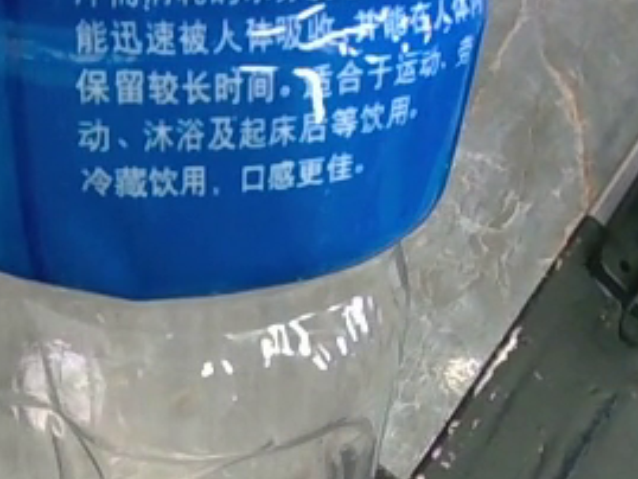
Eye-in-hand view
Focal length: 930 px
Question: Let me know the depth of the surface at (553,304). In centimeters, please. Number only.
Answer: 47.3

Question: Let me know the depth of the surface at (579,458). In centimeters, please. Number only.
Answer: 45.2

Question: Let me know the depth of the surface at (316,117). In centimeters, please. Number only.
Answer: 7.1

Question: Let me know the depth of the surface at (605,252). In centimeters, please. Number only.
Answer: 48.7

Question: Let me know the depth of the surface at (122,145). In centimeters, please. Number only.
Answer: 6.8

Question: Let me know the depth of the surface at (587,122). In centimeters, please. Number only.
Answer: 51.8

